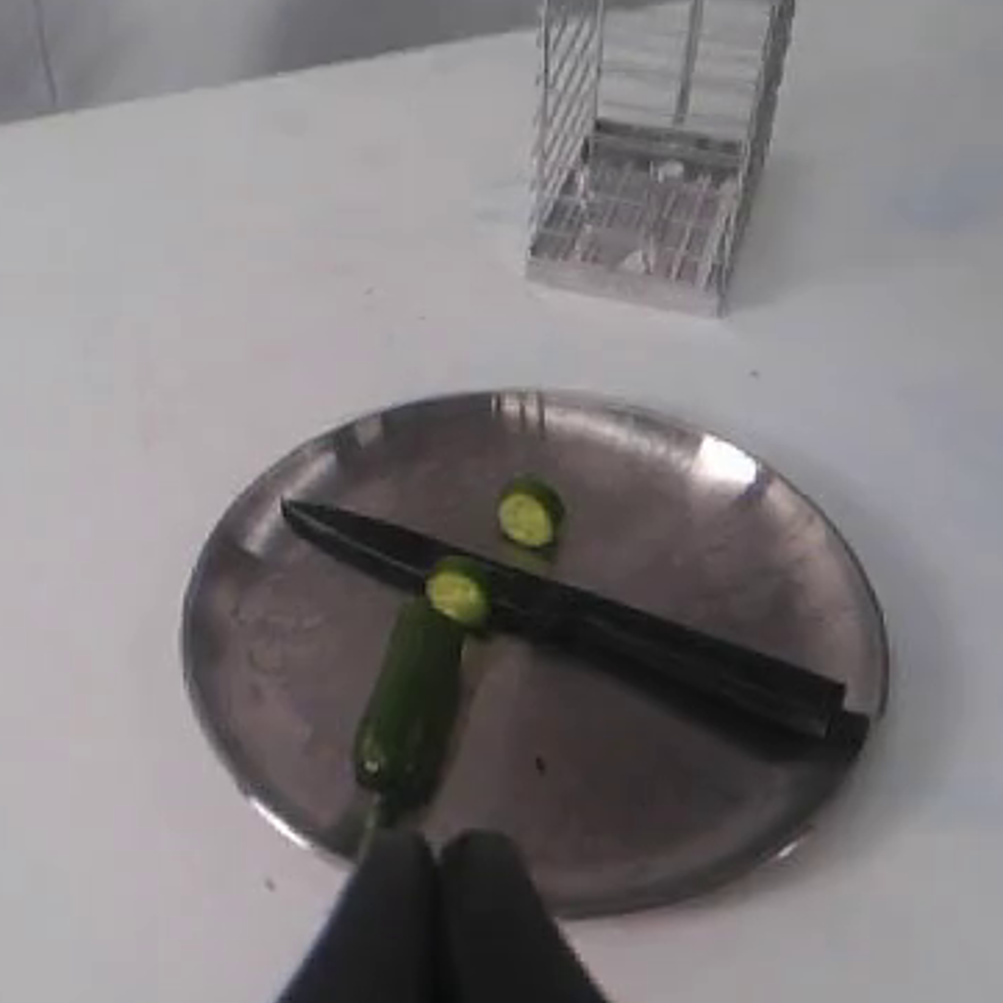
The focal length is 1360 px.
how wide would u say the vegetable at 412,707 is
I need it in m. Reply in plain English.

A grasp on the vegetable at 412,707 requires a jaw opening of about 0.032 metres.

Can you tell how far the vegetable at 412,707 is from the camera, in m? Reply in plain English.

The distance from the camera to the vegetable at 412,707 is 0.464 metres.

